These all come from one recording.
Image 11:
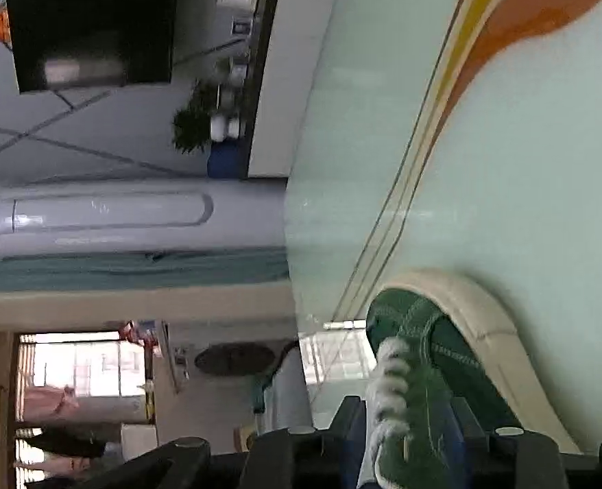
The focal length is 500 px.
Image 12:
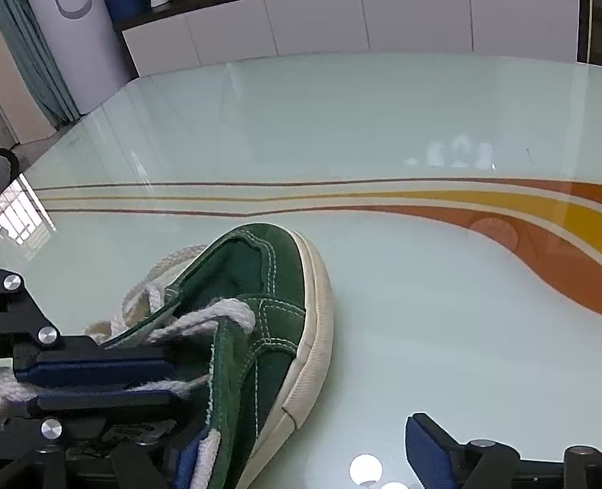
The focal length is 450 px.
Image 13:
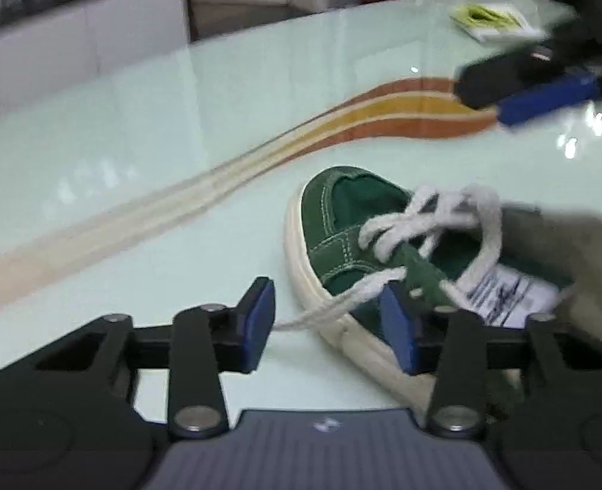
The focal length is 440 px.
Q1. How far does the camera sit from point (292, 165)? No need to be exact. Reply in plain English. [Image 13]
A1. Point (292, 165) appears at a camera distance of 38 cm.

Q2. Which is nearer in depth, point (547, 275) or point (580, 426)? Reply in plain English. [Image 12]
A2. Checking point (547, 275) against point (580, 426), the one with less depth is point (580, 426).

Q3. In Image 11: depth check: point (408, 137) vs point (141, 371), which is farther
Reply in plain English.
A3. Comparing how far point (408, 137) and point (141, 371) are from the camera, the farther is point (141, 371).

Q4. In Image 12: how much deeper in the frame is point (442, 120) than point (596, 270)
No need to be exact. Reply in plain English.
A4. The depth gap between point (596, 270) and the farther point (442, 120) is 17 cm.

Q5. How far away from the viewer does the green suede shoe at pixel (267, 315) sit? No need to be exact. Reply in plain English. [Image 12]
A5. The green suede shoe at pixel (267, 315) has a depth from the camera of 22 cm.

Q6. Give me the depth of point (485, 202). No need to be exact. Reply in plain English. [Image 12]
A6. The z-distance from the camera to point (485, 202) is 32 cm.

